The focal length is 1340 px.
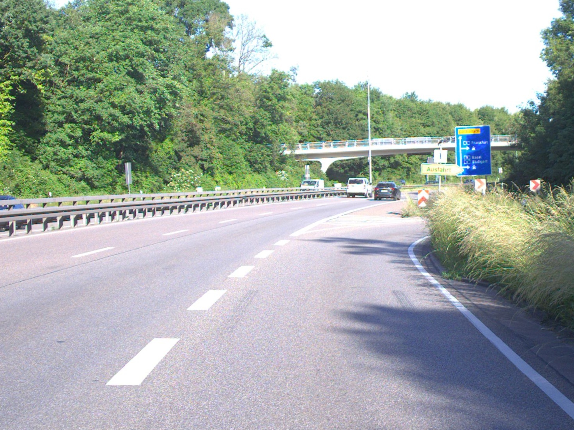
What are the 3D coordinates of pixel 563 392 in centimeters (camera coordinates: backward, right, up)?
(-990, 206, -131)

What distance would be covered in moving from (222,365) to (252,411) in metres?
2.27

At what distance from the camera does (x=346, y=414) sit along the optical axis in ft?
29.1

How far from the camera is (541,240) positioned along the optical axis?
14230 mm

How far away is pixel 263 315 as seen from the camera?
15539mm

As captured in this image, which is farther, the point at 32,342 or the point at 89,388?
the point at 32,342

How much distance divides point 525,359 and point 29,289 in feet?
30.0

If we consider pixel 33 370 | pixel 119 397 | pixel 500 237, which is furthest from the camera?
pixel 500 237

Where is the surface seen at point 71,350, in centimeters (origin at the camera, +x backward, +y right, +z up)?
(-1207, -194, -122)

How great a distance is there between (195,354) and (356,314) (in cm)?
406

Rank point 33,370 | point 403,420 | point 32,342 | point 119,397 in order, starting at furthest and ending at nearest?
point 32,342
point 33,370
point 119,397
point 403,420

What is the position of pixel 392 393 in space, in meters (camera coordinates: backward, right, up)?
(-9.81, 0.77, -1.31)

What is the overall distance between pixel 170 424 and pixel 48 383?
6.74 feet

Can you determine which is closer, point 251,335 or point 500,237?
point 251,335

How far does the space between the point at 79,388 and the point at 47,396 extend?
1.04 ft

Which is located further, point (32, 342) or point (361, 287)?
point (361, 287)

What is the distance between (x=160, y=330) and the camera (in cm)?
1375

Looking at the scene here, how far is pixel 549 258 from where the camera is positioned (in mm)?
12633

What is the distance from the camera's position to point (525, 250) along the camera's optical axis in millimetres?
15287

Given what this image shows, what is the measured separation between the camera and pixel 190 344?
41.4ft

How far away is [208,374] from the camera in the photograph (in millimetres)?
10760

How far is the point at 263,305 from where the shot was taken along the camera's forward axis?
16.7 metres

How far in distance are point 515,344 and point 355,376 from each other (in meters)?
2.58
